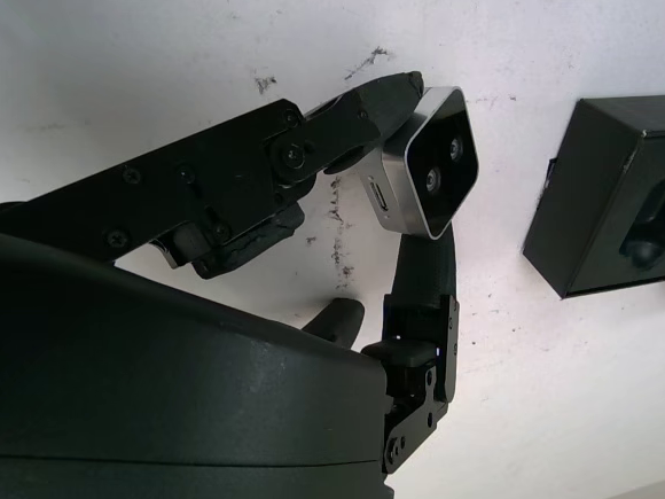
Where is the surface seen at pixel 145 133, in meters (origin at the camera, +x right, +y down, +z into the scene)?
(-0.064, -0.039, 0.155)

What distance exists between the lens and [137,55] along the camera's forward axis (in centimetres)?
14.1

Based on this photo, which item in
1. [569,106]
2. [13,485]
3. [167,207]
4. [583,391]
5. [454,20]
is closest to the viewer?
[13,485]

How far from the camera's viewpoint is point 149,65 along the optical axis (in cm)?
14.4

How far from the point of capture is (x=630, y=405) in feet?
1.402

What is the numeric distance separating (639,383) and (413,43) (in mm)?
402

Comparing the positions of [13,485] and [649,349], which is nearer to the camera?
[13,485]

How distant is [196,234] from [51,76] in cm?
9.5

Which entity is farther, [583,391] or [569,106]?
[583,391]

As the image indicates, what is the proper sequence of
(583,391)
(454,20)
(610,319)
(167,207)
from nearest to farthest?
(167,207)
(454,20)
(610,319)
(583,391)

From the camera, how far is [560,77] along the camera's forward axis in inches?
7.14

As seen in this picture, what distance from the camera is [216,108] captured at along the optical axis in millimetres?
156

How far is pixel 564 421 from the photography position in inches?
15.95

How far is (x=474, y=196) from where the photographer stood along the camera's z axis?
20.5cm

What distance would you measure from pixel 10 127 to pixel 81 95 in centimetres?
2.5

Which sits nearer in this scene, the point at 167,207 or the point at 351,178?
the point at 167,207

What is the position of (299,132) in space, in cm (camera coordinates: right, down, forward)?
(-0.7, -2.5, 9.6)

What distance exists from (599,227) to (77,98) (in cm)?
19.9

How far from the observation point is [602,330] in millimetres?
315

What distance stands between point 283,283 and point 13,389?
0.163m

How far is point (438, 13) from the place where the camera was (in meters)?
0.155

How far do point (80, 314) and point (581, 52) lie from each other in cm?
20.0

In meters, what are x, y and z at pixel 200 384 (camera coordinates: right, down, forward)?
(-0.018, 0.018, 0.061)
